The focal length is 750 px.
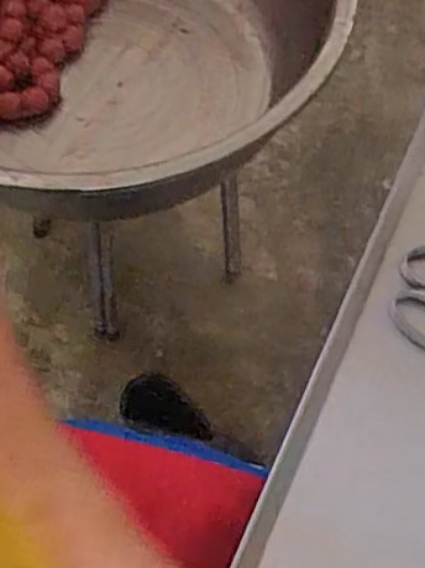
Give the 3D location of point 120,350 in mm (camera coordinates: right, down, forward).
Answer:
(-176, 129, 1414)

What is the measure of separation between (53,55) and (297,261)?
24.38 inches

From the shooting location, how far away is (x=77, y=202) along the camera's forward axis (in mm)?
939

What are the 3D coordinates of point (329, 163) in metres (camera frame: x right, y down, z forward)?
(0.241, -0.245, 1.568)

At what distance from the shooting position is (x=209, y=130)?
100.7cm

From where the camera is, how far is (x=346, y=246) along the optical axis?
1.496 m

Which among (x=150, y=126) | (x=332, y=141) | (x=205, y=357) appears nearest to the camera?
(x=150, y=126)

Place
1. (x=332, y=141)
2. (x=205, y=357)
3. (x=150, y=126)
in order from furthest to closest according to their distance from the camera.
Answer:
(x=332, y=141), (x=205, y=357), (x=150, y=126)

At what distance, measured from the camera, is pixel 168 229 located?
1.440m

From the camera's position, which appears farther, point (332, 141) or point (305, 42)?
point (332, 141)

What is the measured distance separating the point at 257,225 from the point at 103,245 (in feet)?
1.018

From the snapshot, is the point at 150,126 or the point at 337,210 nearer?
the point at 150,126

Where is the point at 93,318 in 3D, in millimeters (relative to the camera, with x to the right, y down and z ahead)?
(-230, 68, 1431)

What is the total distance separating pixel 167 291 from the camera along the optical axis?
4.710 ft

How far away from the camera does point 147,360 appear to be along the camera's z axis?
55.51 inches

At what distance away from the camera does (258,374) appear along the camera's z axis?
139.8 cm

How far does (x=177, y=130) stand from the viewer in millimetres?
1021

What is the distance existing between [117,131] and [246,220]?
514 mm

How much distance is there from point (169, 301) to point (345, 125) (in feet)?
1.736

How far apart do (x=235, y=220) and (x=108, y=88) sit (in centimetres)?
42.8

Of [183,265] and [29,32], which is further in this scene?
[183,265]

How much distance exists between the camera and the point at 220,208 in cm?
142.0

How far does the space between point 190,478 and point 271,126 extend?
40.4cm
